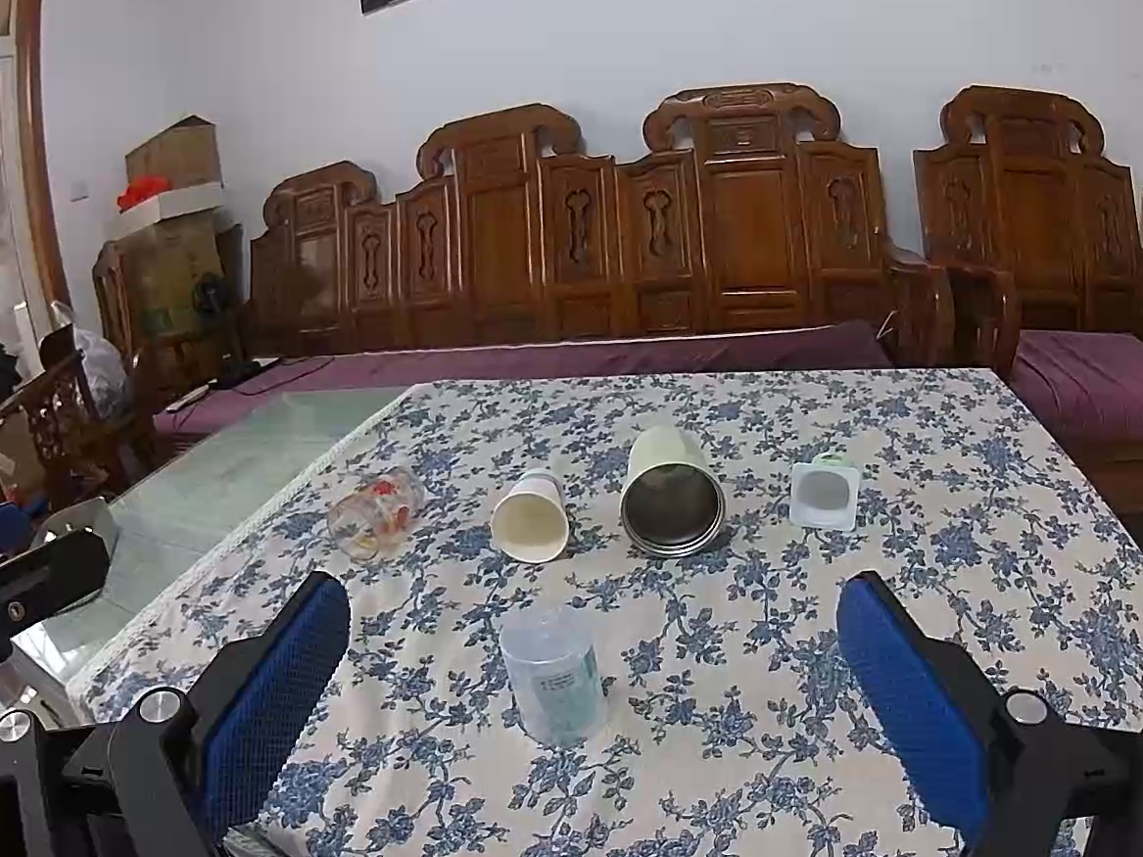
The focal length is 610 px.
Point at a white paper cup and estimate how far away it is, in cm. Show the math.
Pixel: (528, 527)
Endpoints: (491, 516), (566, 516)
Apparent size = 566 − 491 = 75 px
Physical size ≈ 6.8 cm
Depth = focal length × physical size ÷ apparent size = 610 × 6.8 ÷ 75 = 55.3 cm
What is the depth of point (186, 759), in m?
0.061
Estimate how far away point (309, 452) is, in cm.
85.4
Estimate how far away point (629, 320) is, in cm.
159.5
